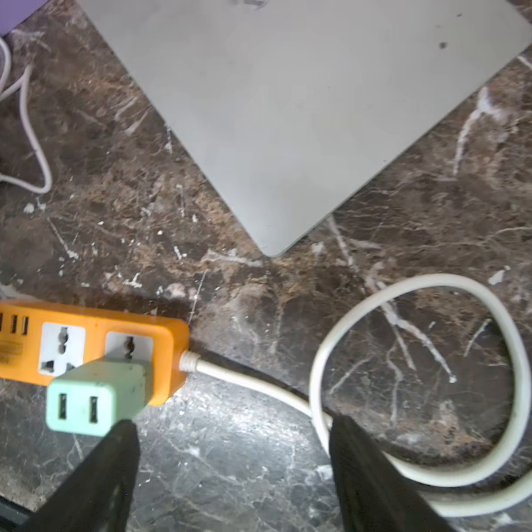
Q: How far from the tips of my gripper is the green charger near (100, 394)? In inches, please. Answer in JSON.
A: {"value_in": 3.5}
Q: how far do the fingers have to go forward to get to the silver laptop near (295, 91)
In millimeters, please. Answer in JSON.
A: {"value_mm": 172}
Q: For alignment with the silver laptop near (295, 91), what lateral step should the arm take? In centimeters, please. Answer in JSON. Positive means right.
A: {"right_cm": 4.1}
